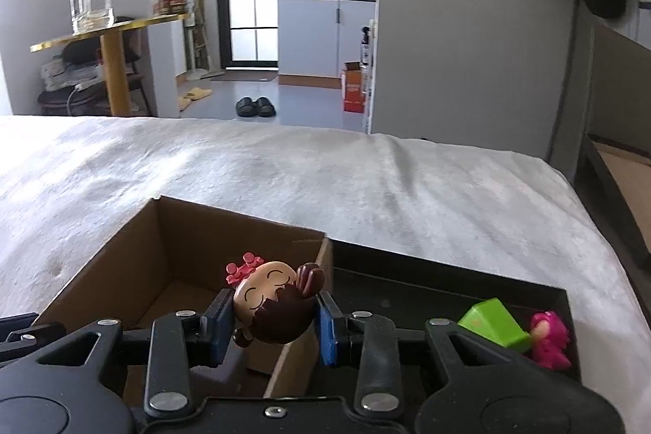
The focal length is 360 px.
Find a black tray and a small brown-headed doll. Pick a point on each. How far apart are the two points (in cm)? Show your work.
Black tray: pixel (411, 291), depth ~ 30.7 cm
Small brown-headed doll: pixel (274, 304), depth ~ 11.6 cm
Offset across the image ~ 13.2 cm
Depth offset = 30.7 - 11.6 = 19.1 cm
Total distance = sqrt(offset across the image**2 + depth offset**2) = sqrt(13.2**2 + 19.1**2) = 23.2 cm
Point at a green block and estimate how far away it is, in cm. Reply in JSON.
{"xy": [488, 319], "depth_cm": 22.1}
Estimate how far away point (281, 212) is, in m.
0.444
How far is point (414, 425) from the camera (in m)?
0.048
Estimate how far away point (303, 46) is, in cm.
243.3
